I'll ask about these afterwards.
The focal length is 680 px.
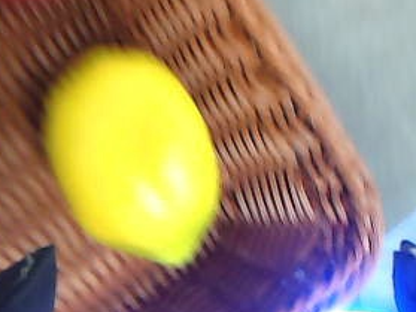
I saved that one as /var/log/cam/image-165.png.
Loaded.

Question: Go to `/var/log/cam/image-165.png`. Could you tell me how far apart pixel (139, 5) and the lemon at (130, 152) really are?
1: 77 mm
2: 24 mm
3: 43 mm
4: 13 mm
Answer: 1

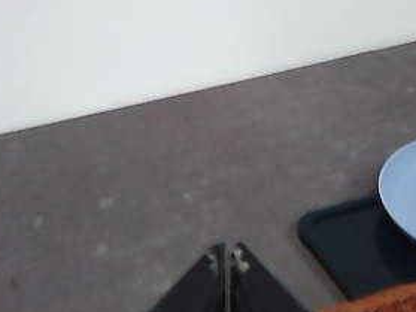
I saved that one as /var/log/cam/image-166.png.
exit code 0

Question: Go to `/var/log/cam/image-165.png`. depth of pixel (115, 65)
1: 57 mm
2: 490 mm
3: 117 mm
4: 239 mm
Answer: 4

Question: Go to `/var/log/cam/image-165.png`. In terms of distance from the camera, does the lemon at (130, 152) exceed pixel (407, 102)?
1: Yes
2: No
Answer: 2

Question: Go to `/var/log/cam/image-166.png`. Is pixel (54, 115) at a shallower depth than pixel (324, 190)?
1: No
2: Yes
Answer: 1

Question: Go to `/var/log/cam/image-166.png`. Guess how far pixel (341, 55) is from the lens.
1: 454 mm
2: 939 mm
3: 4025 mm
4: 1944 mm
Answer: 2

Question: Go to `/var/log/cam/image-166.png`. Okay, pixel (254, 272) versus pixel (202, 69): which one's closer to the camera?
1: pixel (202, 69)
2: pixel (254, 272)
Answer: 2

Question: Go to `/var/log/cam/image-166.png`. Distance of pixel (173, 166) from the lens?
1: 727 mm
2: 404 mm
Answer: 1

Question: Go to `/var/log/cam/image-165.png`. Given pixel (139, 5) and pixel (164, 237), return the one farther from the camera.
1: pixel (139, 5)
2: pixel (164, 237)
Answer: 1

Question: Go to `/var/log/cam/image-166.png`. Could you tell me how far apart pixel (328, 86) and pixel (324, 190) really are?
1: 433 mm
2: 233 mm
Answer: 2

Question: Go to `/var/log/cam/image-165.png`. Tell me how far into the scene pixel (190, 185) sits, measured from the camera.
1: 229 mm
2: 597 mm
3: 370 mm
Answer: 1

